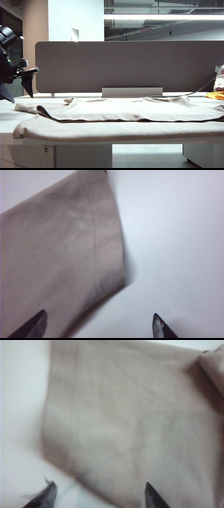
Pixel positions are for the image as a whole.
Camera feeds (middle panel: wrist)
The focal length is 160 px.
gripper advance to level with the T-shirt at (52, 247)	0.09 meters
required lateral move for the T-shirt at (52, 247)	left
